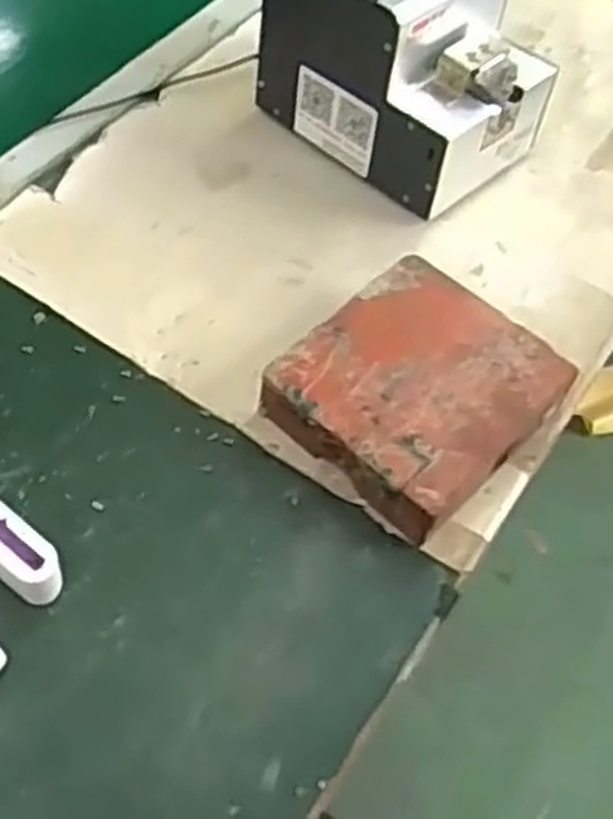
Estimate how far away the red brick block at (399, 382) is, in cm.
58.3
